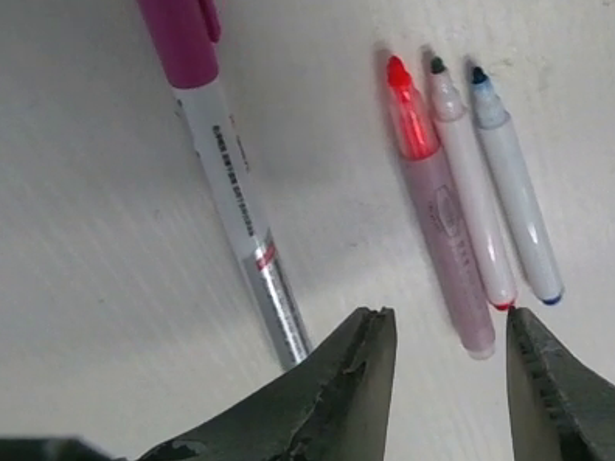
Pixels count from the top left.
[request] is the camera less than 130mm away from the spot at pixel (598, 256)
[reply] No
[request] How far from the camera would you say the spot at pixel (58, 255) is (mm)? A rough figure will do. Number only.
[reply] 181
[request] is the spot at pixel (309, 396) behind the spot at pixel (404, 36) depth-wise
[reply] No
